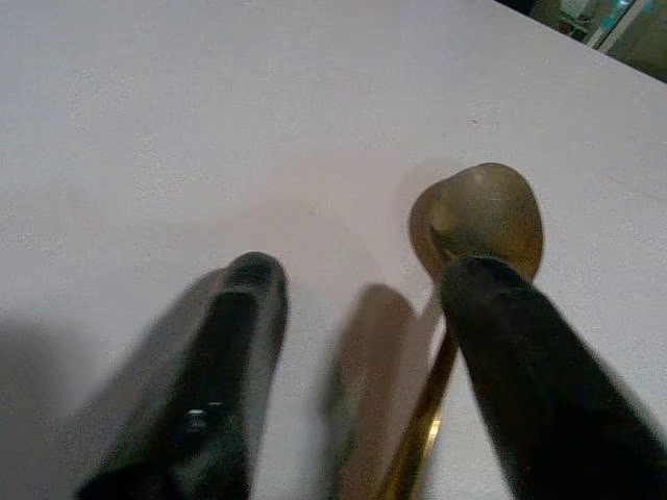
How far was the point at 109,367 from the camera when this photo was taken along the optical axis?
0.284 feet

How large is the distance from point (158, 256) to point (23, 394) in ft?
0.13

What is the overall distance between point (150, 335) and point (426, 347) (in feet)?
0.23

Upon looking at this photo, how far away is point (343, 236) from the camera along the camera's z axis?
12.6 cm

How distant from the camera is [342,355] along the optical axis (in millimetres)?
103

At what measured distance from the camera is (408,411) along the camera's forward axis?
99 millimetres

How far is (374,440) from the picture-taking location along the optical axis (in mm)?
92

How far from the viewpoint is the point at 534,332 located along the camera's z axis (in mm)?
68

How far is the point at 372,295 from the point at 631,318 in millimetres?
94

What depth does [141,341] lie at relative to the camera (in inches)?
3.59

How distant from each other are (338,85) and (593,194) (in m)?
0.12

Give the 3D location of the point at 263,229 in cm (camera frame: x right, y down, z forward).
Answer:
(-1.9, -0.5, 11.9)

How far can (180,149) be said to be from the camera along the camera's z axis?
129 mm

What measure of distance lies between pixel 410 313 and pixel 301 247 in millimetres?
36

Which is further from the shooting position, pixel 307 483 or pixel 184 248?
pixel 184 248

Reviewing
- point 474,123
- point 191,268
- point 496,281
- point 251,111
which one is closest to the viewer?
point 496,281

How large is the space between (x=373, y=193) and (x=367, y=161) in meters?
0.02

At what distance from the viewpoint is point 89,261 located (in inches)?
3.93

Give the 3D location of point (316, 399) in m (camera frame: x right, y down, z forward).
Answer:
(-0.003, 0.034, 0.094)

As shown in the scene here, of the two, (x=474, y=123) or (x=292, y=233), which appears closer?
(x=292, y=233)

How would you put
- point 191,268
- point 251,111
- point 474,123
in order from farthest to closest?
1. point 474,123
2. point 251,111
3. point 191,268

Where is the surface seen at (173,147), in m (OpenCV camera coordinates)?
(-0.048, -0.030, 0.128)

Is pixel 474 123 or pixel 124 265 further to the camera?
pixel 474 123
